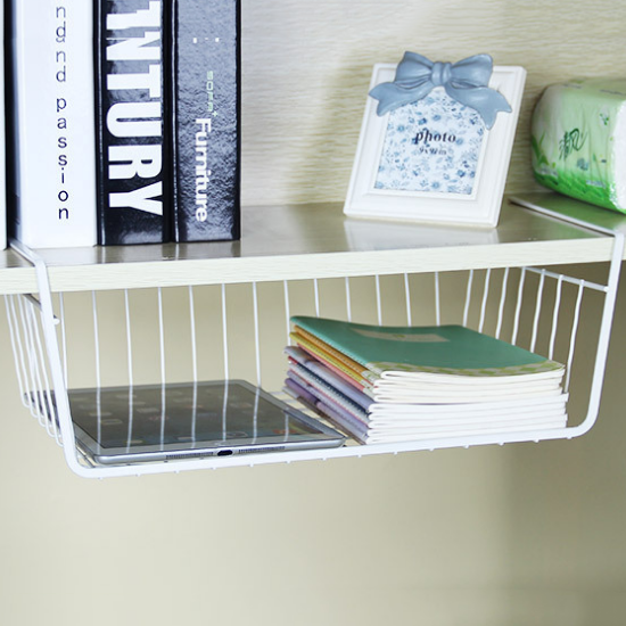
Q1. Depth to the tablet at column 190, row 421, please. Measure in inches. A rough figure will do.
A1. 43 inches.

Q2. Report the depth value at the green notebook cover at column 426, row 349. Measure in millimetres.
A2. 1147 millimetres.

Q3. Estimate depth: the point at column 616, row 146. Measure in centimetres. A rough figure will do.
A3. 112 centimetres.

